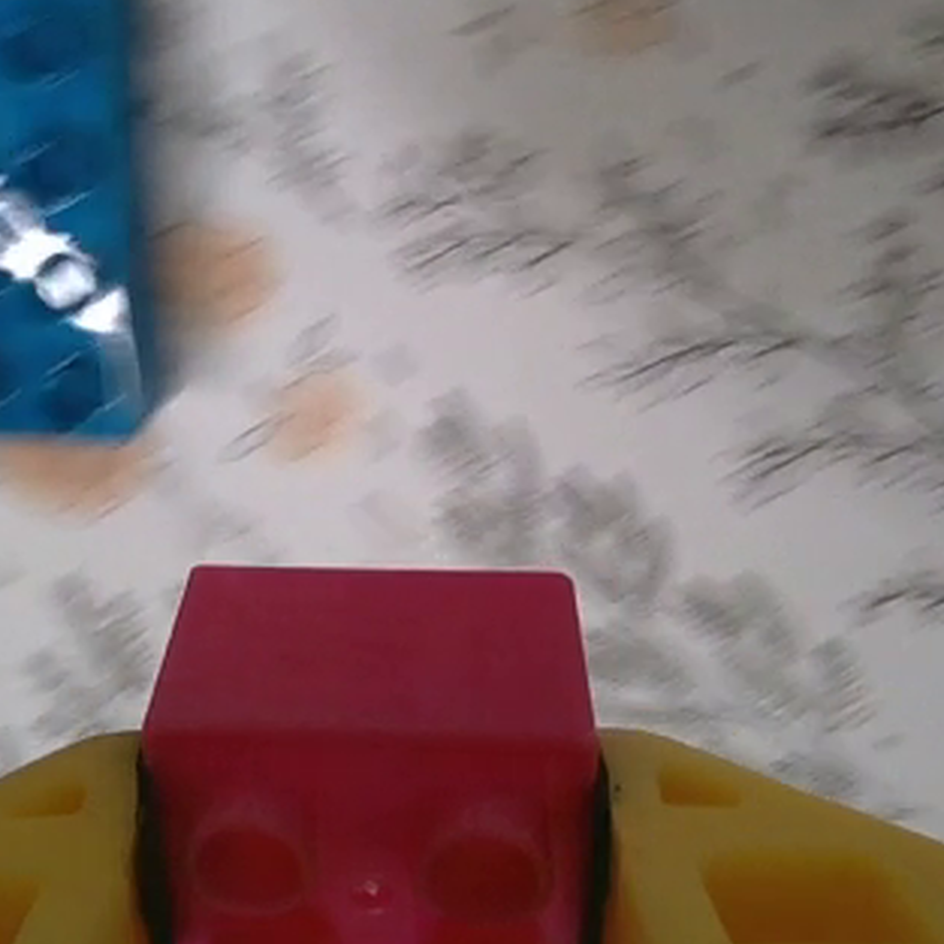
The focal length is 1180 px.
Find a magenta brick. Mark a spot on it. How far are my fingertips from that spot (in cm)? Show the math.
Where the fingertips would meet: at (370, 797), depth ≈ 9.3 cm
Magenta brick: at (369, 740), depth ≈ 8.1 cm
Ahead = object depth − fingertip depth = 8.1 − 9.3 = -1.2 cm
Right of the fingertips ≈ 0.0 cm
Down from the fingertips ≈ -0.9 cm
Distance = √(ahead² + right² + down²) = √((-1.2)² + 0.0² + (-0.9)²) = 1.5 cm
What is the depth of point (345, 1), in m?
0.165
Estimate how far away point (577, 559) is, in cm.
18.7
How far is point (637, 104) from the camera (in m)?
0.164
